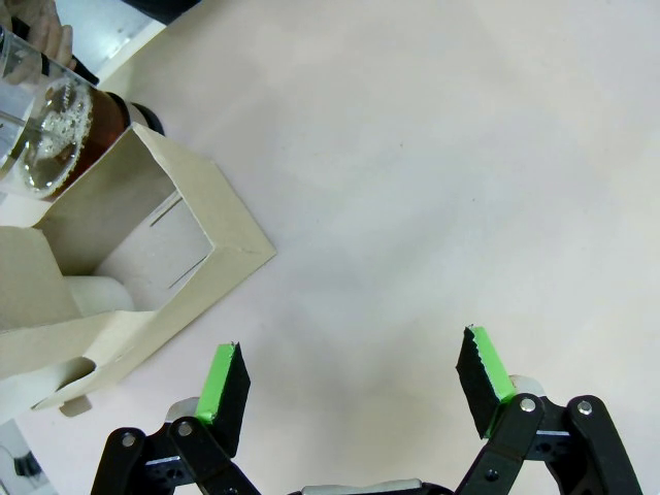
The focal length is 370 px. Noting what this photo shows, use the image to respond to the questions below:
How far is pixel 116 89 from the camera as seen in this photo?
0.277 metres

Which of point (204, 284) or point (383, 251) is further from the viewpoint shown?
point (383, 251)

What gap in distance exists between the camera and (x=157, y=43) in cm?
27.4

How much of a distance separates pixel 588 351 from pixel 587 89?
0.195 metres

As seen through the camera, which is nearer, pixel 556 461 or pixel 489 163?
pixel 556 461

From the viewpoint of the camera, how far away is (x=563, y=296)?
0.216 meters

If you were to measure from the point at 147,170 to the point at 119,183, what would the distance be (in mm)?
20

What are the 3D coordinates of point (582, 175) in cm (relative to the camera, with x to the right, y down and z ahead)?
(17.8, -5.4, 21.8)

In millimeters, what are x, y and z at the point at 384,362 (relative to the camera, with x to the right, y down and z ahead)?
(35, 70, 232)

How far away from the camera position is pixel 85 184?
0.177 m

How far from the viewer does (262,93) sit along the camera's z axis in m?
0.255

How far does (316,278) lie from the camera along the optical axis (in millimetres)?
241

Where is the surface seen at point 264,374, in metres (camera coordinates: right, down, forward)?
(-0.044, 0.083, 0.243)

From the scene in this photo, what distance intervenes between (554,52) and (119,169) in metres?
0.318

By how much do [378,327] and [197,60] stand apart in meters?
0.251

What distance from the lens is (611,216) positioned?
0.699 feet

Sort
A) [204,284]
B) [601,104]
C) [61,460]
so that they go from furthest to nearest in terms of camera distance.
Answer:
[61,460], [601,104], [204,284]

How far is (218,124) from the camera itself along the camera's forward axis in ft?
0.847

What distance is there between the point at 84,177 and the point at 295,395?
0.190 meters

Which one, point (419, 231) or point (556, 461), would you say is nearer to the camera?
point (556, 461)

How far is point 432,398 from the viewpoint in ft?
0.741

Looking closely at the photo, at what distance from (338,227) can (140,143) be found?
0.434 feet

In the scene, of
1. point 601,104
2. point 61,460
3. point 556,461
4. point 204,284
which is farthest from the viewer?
point 61,460
